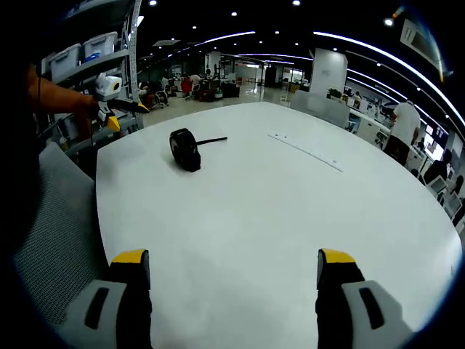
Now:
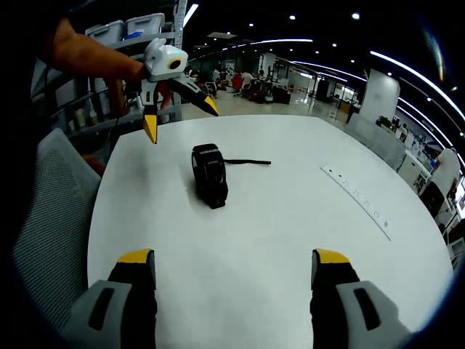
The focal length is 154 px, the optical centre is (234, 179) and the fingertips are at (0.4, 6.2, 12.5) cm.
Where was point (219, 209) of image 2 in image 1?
[197, 171]
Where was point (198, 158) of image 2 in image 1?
[176, 138]
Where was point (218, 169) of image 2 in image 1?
[191, 142]
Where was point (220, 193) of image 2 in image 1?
[195, 160]
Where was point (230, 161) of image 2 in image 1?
[197, 143]
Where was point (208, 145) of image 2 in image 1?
[181, 129]
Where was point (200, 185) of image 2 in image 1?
[180, 159]
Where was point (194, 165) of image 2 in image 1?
[173, 145]
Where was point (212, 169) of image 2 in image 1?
[188, 143]
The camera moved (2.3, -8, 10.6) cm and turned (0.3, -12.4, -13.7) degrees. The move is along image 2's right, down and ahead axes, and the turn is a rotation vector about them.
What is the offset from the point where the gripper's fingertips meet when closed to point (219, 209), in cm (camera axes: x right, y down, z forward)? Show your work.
Match in image 1: (197, 171)
Lens distortion: small
With the camera's turn undone = (197, 171) rotated by (-0.3, 12.4, 13.7) degrees = (233, 168)
Parallax in y = 168 − 209 = -41 px
Pixels from centre = 168 − 179 = -11 px
Depth = (focal length × move down − pixels from centre × move ahead) / parallax = (154 × (-8) − (-11) × 10.6) / (-41) = (-1232 − (-116.6)) / (-41) = -1115.4 / (-41) = 27.2 cm
Right of the camera = (x − centre x) × depth / focal length = (219 − 234) × 27.2 / 154 = -2.6 cm
Down from the camera = (y − centre y) × depth / focal length = (209 − 179) × 27.2 / 154 = 5.3 cm
From the fingertips = (right, down, depth) − fingertips = (-2.6, 5.3, 27.2) − (0.4, 6.2, 12.5) = (-3.0, -0.9, 14.7) cm
Would closing now pinch that exact spot? no
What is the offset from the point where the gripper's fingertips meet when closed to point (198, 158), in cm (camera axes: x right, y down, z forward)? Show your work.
Match in image 1: (176, 138)
Lens distortion: too large to triangulate
Depth ≈ 24.1 cm
Right of the camera ≈ -5.7 cm
Down from the camera ≈ -3.5 cm
From the fingertips = (right, down, depth) − fingertips = (-5.7, -3.5, 24.1) − (0.4, 6.2, 12.5) = (-6.1, -9.7, 11.6) cm
Would closing now pinch that exact spot? no
